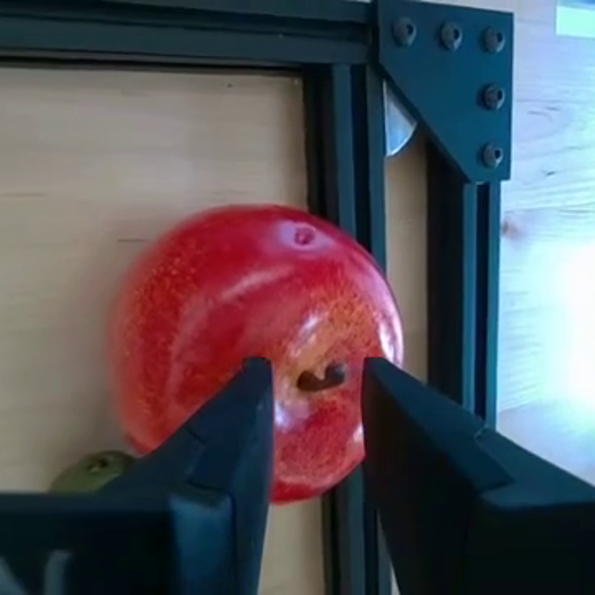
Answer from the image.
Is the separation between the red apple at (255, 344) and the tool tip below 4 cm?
yes

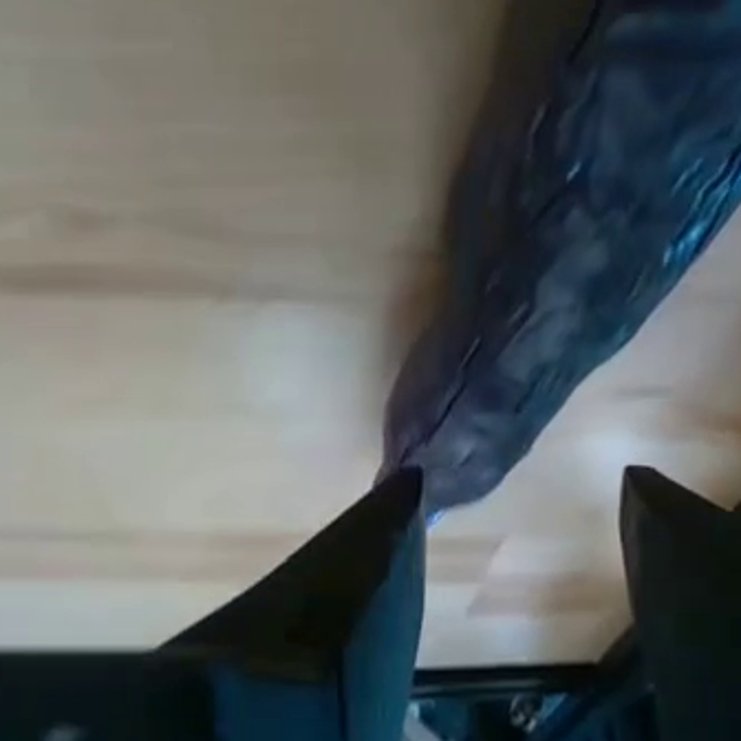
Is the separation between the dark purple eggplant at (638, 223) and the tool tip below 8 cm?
yes

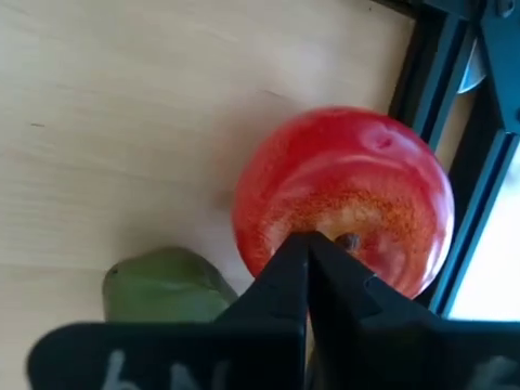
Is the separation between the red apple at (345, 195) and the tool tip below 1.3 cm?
no

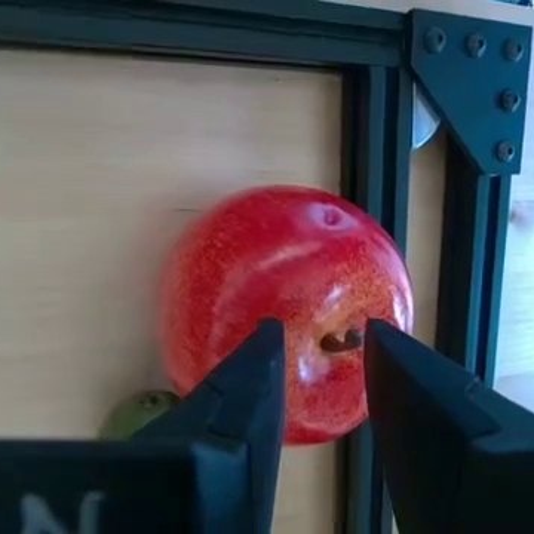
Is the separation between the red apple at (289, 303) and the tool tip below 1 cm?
no

